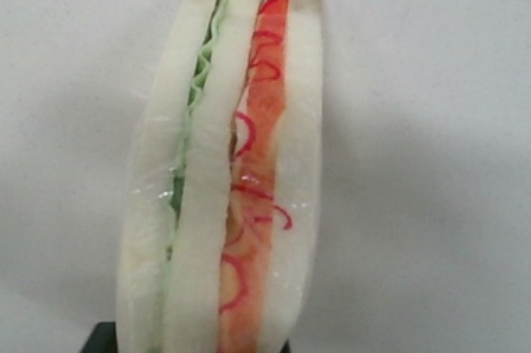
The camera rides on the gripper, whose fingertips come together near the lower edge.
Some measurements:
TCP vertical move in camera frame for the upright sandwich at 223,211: up
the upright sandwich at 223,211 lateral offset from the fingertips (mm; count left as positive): -9
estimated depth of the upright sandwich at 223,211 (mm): 137
